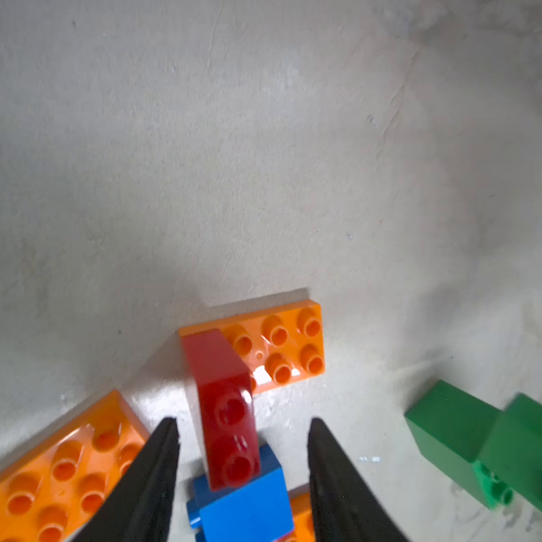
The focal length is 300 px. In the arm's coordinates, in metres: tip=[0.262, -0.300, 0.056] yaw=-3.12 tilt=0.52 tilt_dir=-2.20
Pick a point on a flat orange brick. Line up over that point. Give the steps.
Flat orange brick: at (286, 343)
Going straight down, the gripper lands at: (245, 434)
Gap right in the picture: about 0.027 m
Gap up in the picture: about 0.016 m
Picture right, in the arm's axes = (cos(yaw), sin(yaw)) = (cos(-3.12), sin(-3.12)) = (-1.000, -0.022)
Picture up, in the arm's axes = (-sin(yaw), cos(yaw)) = (0.022, -1.000)
Move = gap right * picture right + gap up * picture up = 0.027 * (-1.000, -0.022) + 0.016 * (0.022, -1.000) = (-0.027, -0.017) m
New position = tip + move = (0.262, -0.300) + (-0.027, -0.017) = (0.235, -0.317) m
Length of the move = sqrt((-0.027)^2 + (-0.017)^2) = 0.032 m
Lined up before moving (within 0.02 m)? 0.032 >= 0.02, so no
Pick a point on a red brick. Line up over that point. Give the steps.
Red brick: at (225, 403)
Going straight down, the gripper lands at: (245, 434)
Gap right in the picture: about -0.010 m
Gap up in the picture: about 0.017 m
Picture right, in the arm's axes = (cos(yaw), sin(yaw)) = (cos(-3.12), sin(-3.12)) = (-1.000, -0.022)
Picture up, in the arm's axes = (-sin(yaw), cos(yaw)) = (0.022, -1.000)
Move = gap right * picture right + gap up * picture up = -0.010 * (-1.000, -0.022) + 0.017 * (0.022, -1.000) = (0.010, -0.017) m
New position = tip + move = (0.262, -0.300) + (0.010, -0.017) = (0.272, -0.317) m
Length of the move = sqrt(0.010^2 + (-0.017)^2) = 0.01972 m
Lined up before moving (within 0.02 m)? 0.01972 < 0.02, so yes
